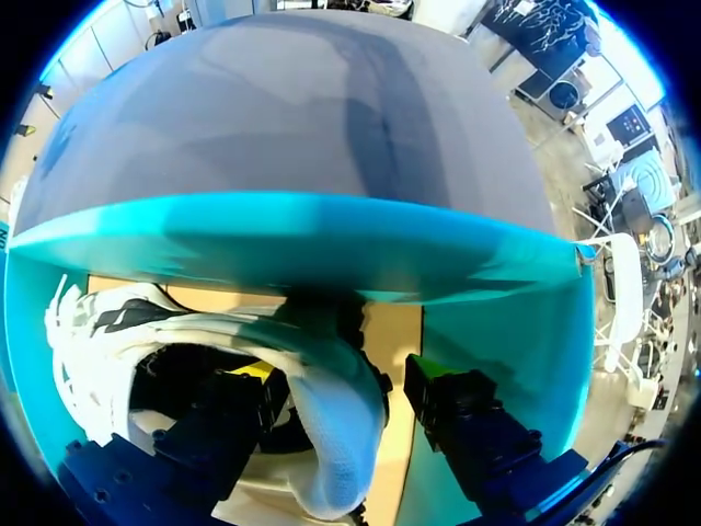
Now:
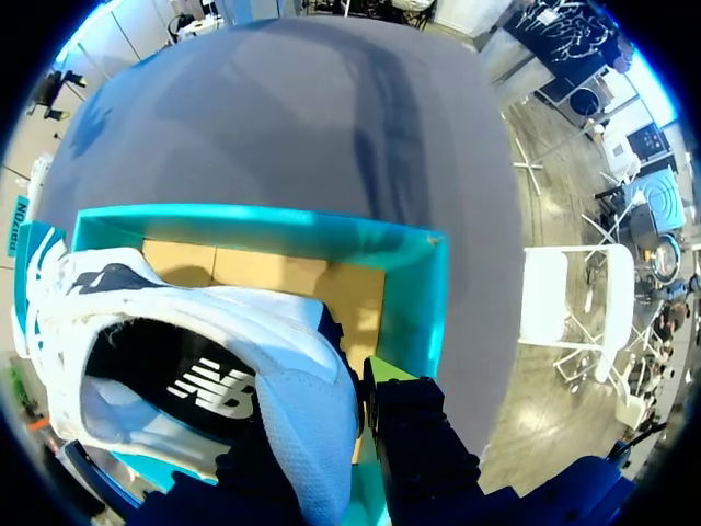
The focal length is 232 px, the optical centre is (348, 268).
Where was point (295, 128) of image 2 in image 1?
[273, 114]
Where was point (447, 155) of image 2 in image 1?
[470, 143]
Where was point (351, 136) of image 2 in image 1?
[349, 119]
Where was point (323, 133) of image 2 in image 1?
[312, 116]
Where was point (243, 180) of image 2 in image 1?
[202, 185]
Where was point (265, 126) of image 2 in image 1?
[233, 115]
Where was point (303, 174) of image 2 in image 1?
[287, 171]
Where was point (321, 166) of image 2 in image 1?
[312, 157]
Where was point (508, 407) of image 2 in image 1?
hidden
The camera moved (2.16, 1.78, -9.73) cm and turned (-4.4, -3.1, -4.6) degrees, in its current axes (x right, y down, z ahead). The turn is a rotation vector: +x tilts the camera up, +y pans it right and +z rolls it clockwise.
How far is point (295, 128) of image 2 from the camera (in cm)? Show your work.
In image 1: (273, 114)
Lens distortion: too large to triangulate
Depth ≈ 28.3 cm
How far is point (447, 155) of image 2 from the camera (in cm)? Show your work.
In image 1: (470, 143)
Lens distortion: too large to triangulate
Depth ≈ 30.1 cm
